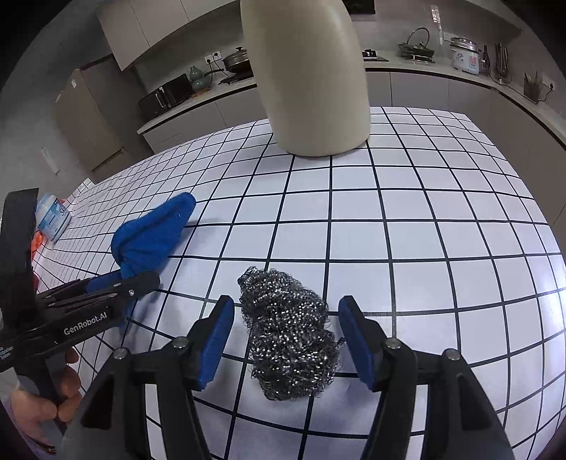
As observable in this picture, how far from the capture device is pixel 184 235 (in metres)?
0.21

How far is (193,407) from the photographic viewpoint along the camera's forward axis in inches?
1.89

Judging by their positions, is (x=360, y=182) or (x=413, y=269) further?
(x=360, y=182)

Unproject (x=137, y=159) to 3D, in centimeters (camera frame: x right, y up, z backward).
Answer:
(-142.6, 83.1, -165.7)

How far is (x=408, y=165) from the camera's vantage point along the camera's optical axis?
18.5cm

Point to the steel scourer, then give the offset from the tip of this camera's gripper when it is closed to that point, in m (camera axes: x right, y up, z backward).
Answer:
(290, 336), offset (0.002, -0.008, 0.032)

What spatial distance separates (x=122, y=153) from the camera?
4.973 ft

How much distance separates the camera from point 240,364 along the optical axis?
11.9 cm

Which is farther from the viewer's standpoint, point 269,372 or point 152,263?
point 152,263

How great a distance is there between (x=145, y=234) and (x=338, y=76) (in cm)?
22.5

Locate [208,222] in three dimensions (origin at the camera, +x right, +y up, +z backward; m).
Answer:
(-0.076, 0.022, -0.209)

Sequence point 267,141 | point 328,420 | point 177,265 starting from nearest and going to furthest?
point 328,420, point 177,265, point 267,141

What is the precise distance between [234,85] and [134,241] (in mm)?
1515

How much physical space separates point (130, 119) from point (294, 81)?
2.26 meters

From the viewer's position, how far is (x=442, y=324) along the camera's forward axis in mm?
98

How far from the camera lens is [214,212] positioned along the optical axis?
0.21 meters

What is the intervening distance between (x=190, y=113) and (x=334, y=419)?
1835mm

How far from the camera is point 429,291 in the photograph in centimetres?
11.3

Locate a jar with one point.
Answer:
(53, 219)
